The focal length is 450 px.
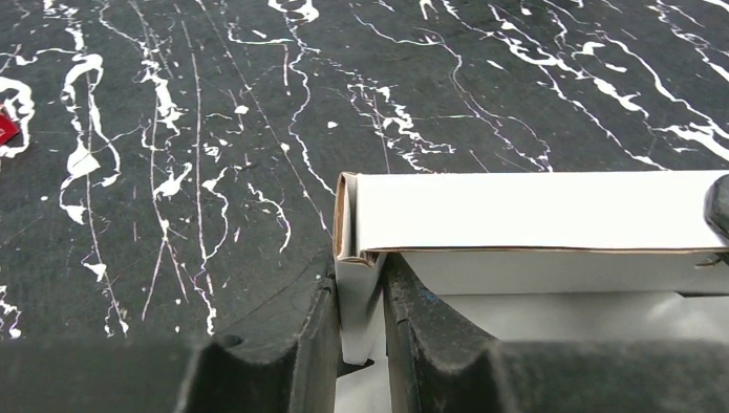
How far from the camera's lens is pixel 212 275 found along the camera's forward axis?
0.604 ft

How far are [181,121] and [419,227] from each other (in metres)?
0.170

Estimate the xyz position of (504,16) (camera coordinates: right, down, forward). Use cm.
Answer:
(8.8, -12.0, 28.3)

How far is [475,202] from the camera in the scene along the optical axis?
0.367ft

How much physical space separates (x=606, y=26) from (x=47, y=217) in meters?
0.322

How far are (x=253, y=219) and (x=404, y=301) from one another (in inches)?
4.56

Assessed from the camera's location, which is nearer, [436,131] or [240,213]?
[240,213]

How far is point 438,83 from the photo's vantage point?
0.248 meters

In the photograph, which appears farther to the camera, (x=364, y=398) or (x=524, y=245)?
(x=364, y=398)

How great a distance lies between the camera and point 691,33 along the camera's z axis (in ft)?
0.897

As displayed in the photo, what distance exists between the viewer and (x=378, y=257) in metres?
0.117

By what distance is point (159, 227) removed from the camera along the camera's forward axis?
0.196 meters

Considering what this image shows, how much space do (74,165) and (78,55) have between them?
0.286 feet

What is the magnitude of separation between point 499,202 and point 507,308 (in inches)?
3.07

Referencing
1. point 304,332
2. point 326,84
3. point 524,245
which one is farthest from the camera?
point 326,84

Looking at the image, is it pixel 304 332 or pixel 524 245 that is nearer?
pixel 304 332

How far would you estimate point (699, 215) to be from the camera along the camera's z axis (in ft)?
0.351

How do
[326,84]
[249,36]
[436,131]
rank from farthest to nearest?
[249,36] > [326,84] > [436,131]

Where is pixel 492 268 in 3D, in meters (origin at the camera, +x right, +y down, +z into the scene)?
(0.040, 0.020, 0.141)

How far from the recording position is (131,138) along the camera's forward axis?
0.740 ft

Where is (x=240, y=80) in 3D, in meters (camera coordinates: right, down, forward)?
(-0.068, -0.069, 0.250)

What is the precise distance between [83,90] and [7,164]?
5.5cm

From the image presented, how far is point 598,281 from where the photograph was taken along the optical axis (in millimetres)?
158
